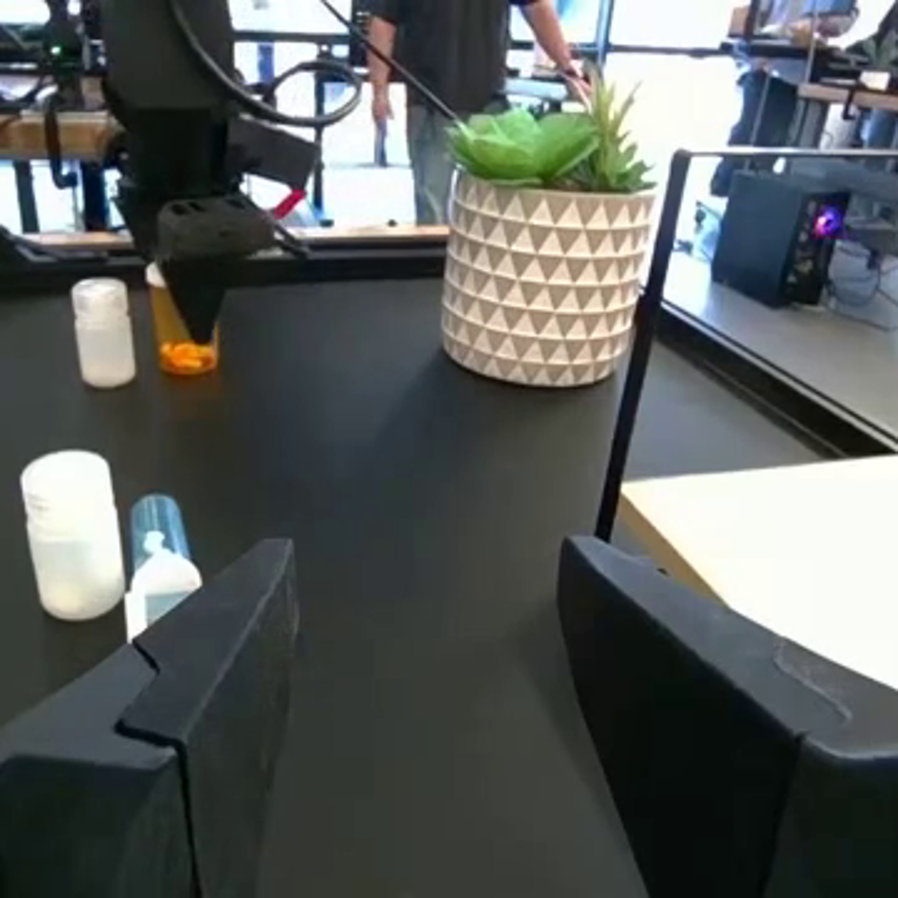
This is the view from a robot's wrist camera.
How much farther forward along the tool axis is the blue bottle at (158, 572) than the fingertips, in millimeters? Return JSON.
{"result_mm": 156}
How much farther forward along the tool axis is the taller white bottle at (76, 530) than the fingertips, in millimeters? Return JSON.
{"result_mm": 171}
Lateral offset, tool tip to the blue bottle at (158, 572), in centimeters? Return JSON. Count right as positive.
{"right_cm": -8.6}
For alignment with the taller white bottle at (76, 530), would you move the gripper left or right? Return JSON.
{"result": "left"}
